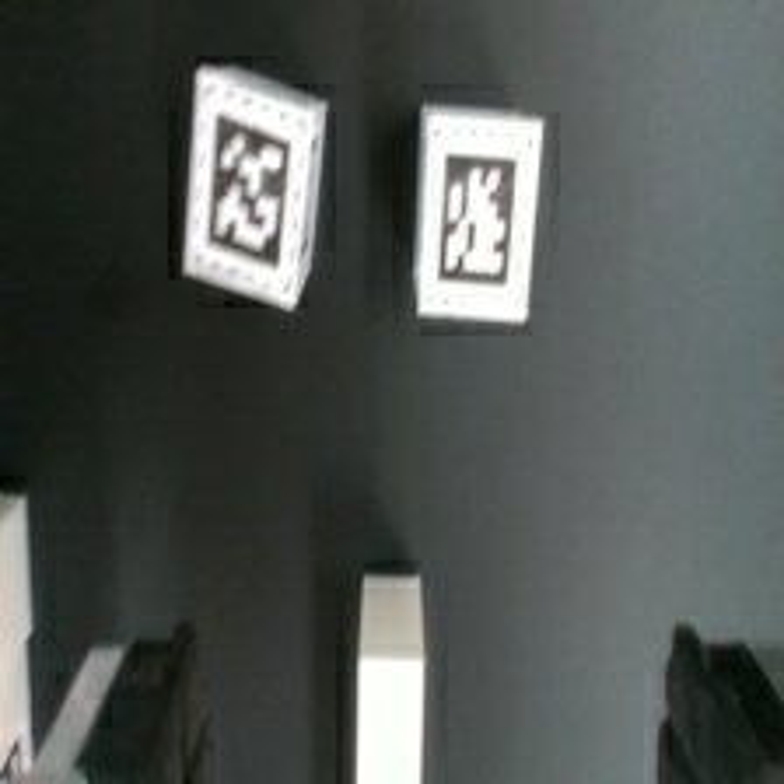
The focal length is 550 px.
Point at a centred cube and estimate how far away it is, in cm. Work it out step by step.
Pixel: (477, 166)
Endpoints: (418, 210), (534, 218)
Size in the image = sqrt((534 - 418)**2 + (218 - 210)**2) = 116 px
Real size ~ 3.2 cm
Depth = focal length * real size / size in the image = 550 * 3.2 / 116 = 15.2 cm
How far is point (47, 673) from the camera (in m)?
0.208
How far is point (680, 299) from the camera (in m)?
0.190
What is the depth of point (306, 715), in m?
0.214
